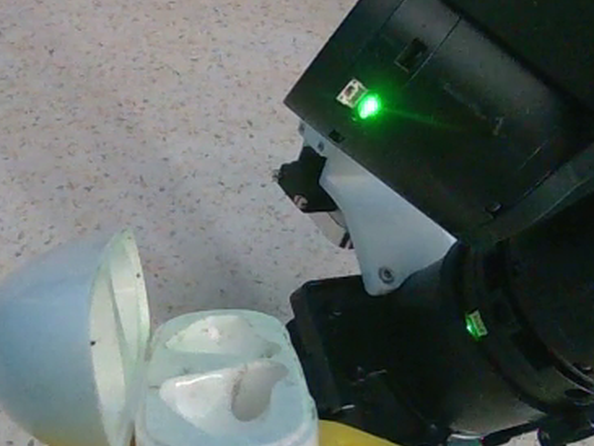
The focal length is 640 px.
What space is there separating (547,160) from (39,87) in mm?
329

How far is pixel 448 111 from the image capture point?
0.441ft

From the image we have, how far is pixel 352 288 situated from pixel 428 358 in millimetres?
34

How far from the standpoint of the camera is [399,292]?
0.22m

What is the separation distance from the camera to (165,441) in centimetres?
6.2

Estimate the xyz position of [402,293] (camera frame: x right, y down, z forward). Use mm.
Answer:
(34, 23, 215)

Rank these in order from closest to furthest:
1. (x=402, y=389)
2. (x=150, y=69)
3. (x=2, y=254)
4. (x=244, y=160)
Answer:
(x=402, y=389) → (x=2, y=254) → (x=244, y=160) → (x=150, y=69)

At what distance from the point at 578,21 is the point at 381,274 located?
11.7cm

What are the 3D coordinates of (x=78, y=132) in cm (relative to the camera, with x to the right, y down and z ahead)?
(-13.0, -5.4, 36.5)

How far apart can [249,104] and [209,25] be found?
8.5cm

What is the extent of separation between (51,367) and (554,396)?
0.15 metres

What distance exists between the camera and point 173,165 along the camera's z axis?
0.37 m

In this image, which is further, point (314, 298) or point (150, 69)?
point (150, 69)

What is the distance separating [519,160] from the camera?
136 millimetres

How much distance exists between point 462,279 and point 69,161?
245 millimetres

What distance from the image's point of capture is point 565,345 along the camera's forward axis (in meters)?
0.16

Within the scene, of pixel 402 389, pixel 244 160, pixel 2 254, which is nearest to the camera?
pixel 402 389

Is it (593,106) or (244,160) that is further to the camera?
(244,160)

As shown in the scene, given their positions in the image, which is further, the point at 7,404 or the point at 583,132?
the point at 583,132

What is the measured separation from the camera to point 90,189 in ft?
1.13

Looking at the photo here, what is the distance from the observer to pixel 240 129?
0.41 metres

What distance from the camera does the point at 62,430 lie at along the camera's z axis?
64mm

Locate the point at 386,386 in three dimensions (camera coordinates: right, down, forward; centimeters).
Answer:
(2.8, 5.2, 20.7)
